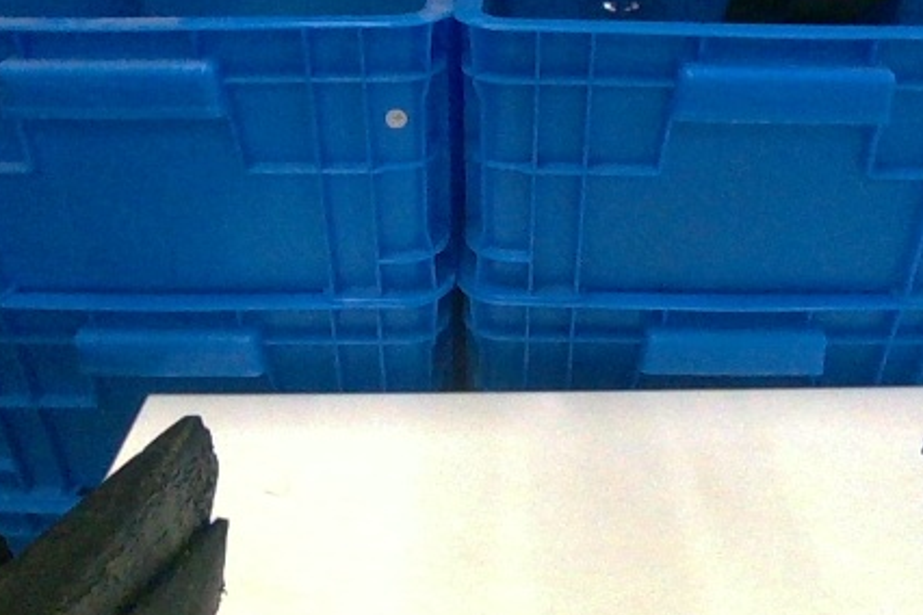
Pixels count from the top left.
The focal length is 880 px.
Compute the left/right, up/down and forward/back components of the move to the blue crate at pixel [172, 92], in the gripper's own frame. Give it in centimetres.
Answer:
16.0 left, 7.3 down and 31.1 forward
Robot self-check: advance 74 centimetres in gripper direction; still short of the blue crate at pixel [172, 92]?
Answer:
no
